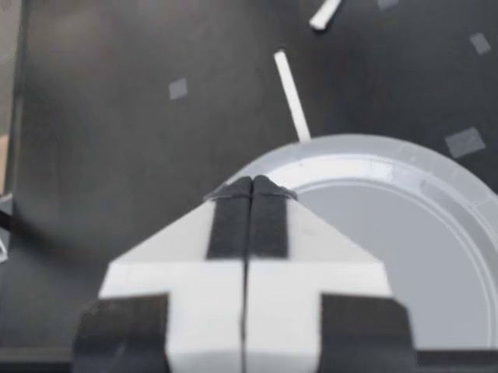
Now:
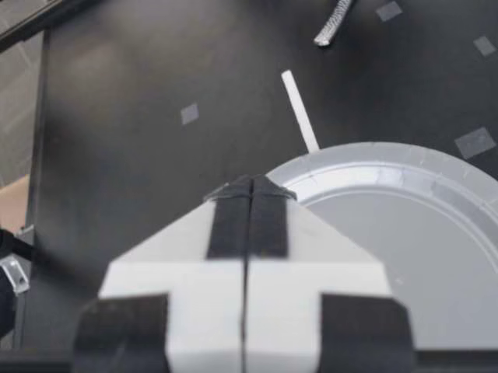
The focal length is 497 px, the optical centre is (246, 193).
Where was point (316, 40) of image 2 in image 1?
[312, 21]
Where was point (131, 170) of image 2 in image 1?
[116, 144]
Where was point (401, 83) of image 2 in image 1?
[396, 76]
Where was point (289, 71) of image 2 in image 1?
[282, 54]
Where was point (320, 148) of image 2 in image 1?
[312, 136]
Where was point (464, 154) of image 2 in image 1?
[453, 153]
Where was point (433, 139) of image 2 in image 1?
[424, 136]
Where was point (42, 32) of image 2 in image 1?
out of view
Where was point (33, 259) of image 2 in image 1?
[11, 229]
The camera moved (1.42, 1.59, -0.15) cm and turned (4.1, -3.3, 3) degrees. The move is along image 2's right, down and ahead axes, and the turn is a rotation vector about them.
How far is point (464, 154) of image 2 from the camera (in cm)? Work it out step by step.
In image 1: (453, 153)
Lens distortion: small
Without the rotation = (453, 153) rotated by (-4.1, 3.3, -3) degrees = (485, 176)
Parallax in y = 176 - 154 = 22 px
Pixels from centre = 176 - 193 = -17 px
Depth = (focal length × move down - pixels from centre × move ahead) / parallax = (497 × 1.59 - (-17) × (-0.15)) / 22 = (790.23 - 2.55) / 22 = 787.68 / 22 = 35.8 cm
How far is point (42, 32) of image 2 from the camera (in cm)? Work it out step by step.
In image 1: out of view, so can't triangulate
Depth by eye ≈ 80.0 cm
